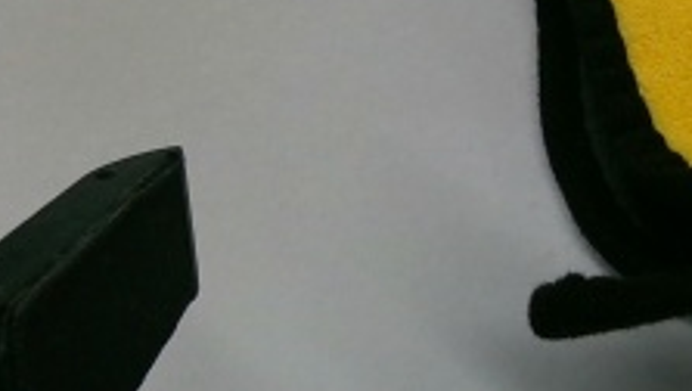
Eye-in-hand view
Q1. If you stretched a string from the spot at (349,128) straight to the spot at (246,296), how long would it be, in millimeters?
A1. It comes to 49 mm.

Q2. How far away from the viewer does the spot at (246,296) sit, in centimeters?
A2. 15.8 cm or so.

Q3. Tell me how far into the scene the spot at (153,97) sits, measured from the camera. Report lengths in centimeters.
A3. About 20.3 cm.

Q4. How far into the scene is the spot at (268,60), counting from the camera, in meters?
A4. Roughly 0.197 m from the viewpoint.

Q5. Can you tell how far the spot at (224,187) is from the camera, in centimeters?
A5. I'd say 17.7 cm.

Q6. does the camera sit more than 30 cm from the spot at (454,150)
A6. no

